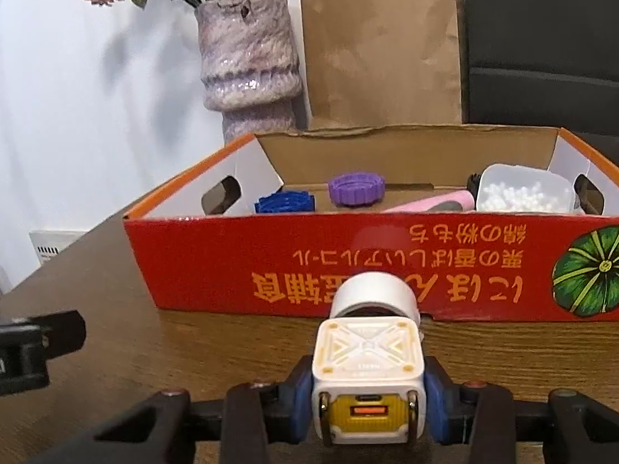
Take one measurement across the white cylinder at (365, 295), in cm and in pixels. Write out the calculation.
Real size ≈ 4.0 cm
Edge pixels: (335, 293), (415, 300)
Apparent size = sqrt((415 - 335)^2 + (300 - 293)^2) = 80 px
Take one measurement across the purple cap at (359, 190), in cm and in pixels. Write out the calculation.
Real size ≈ 5.5 cm
Edge pixels: (328, 190), (385, 190)
Apparent size = 385 - 328 = 57 px
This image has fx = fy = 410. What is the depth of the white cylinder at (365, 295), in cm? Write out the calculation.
Depth = focal length * real size / apparent size = 410 * 4.0 / 80 = 20.5 cm
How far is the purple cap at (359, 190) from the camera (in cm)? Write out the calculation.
Depth = focal length * real size / apparent size = 410 * 5.5 / 57 = 39.6 cm
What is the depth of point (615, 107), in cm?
36.8
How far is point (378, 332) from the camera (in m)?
0.143
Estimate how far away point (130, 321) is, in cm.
25.8
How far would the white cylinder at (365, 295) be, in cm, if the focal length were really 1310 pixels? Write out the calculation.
Depth = focal length * real size / apparent size = 1310 * 4.0 / 80 = 65.5 cm
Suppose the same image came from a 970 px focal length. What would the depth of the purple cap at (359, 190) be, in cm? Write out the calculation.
Depth = focal length * real size / apparent size = 970 * 5.5 / 57 = 93.6 cm
